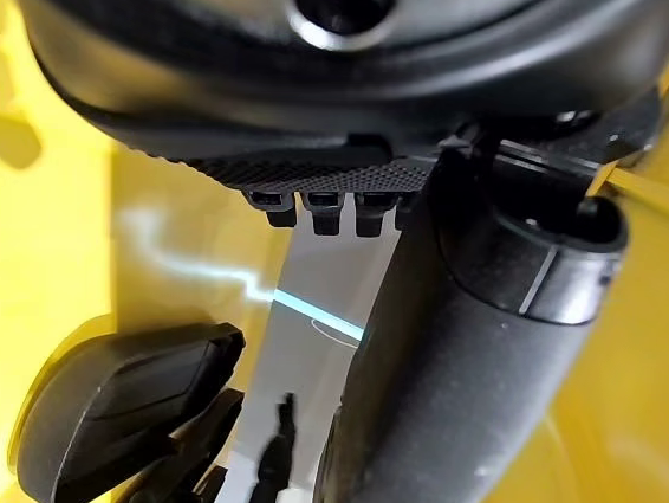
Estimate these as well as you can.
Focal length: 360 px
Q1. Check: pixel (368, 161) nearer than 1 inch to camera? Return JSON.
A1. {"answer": false}

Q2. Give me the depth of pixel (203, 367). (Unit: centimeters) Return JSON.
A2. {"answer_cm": 42.5}

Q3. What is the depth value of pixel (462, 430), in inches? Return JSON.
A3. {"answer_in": 2.3}

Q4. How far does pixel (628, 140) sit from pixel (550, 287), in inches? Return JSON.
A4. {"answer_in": 0.9}

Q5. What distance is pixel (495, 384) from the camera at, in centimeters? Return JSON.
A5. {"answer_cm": 5.5}

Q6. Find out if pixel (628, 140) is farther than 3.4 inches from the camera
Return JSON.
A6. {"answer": false}

